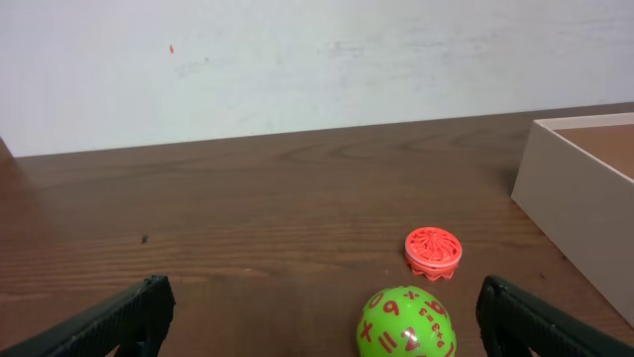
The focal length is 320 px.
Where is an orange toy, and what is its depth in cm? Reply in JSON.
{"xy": [432, 246], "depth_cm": 30.5}
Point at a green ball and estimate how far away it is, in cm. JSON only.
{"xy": [403, 328], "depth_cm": 19.7}
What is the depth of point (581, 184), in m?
0.28
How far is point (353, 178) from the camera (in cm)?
46.2
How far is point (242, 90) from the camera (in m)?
0.56
